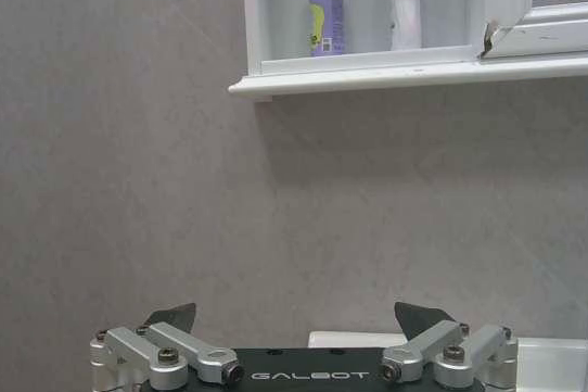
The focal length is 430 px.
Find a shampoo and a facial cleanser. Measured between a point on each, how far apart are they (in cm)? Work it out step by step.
Shampoo: at (325, 9), depth ≈ 54.3 cm
Facial cleanser: at (406, 0), depth ≈ 53.2 cm
Difference in the image plane ≈ 9.9 cm
Depth difference = 54.3 - 53.2 = 1.1 cm
Total distance = sqrt(difference in the image plane^2 + depth difference^2) = sqrt(9.9^2 + 1.1^2) = 10.0 cm
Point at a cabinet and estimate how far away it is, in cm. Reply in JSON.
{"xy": [360, 75], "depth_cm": 49.9}
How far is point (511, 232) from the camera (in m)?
0.62
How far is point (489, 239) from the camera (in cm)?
62.3
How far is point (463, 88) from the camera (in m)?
0.59
